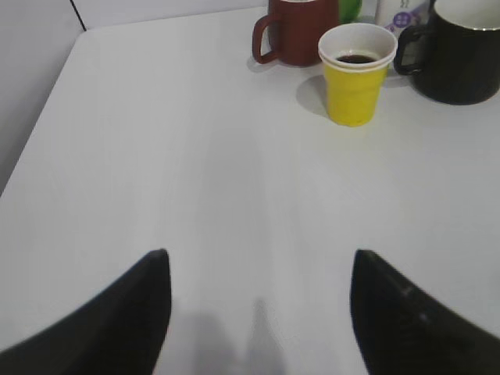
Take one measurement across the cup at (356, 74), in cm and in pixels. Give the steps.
Actual size ~ 6.2 cm
Opposite edges: (322, 62), (382, 83)
Size in the image = sqrt((382 - 322)**2 + (83 - 62)**2) = 64 px
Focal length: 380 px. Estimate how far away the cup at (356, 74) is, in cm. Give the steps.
Depth = focal length * actual size / size in the image = 380 * 6.2 / 64 = 36.8 cm
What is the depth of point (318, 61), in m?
0.48
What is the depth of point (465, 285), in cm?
28.1
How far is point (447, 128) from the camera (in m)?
0.39
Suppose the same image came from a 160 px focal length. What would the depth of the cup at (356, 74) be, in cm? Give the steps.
Depth = focal length * actual size / size in the image = 160 * 6.2 / 64 = 15.5 cm
